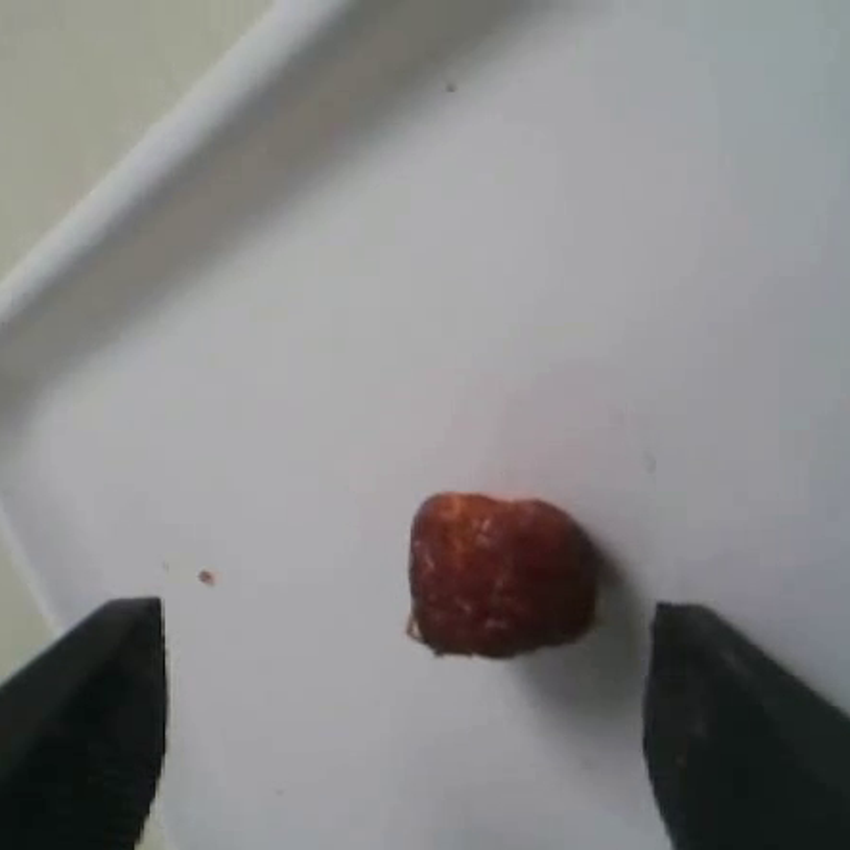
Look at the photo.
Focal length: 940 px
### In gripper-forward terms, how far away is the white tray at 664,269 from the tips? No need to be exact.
roughly 1 centimetre

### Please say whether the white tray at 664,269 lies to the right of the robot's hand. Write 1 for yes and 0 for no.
1

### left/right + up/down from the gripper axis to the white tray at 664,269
2.9 cm right and 4.9 cm up

